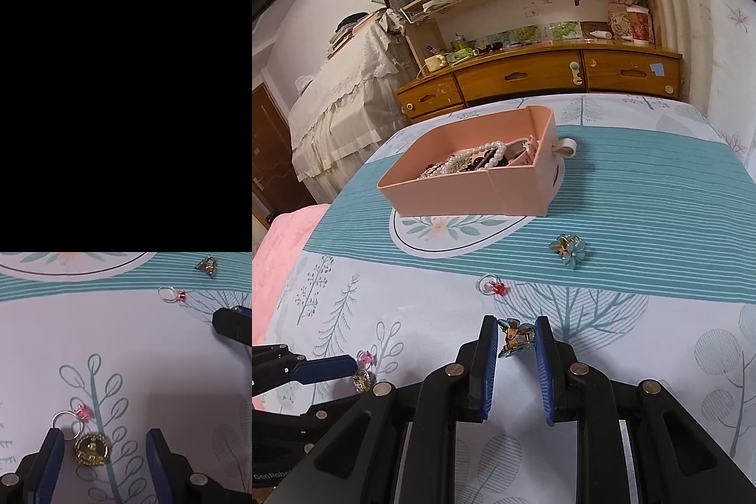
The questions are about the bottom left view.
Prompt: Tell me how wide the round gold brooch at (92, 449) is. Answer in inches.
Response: Probably around 0.8 in.

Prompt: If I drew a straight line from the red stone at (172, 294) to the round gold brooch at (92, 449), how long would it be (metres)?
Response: About 0.130 m.

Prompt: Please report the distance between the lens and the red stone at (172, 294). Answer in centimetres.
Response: Somewhere near 17.7 cm.

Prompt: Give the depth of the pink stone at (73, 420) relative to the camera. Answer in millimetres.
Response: 133 mm or so.

